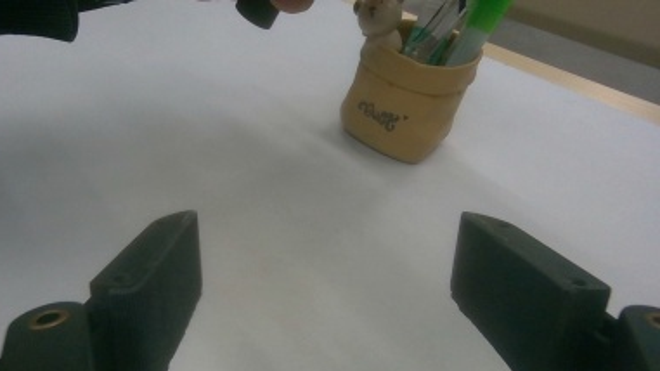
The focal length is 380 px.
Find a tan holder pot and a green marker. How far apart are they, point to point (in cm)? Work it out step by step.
Tan holder pot: pixel (401, 103), depth ≈ 25.0 cm
Green marker: pixel (485, 25), depth ≈ 23.0 cm
Gap across the image ≈ 6.3 cm
Depth gap = 25.0 - 23.0 = 2.0 cm
Distance = √(gap across the image² + depth gap²) = √(6.3² + 2.0²) = 6.6 cm
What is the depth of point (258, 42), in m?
0.41
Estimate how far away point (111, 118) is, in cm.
30.2
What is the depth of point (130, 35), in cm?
40.7
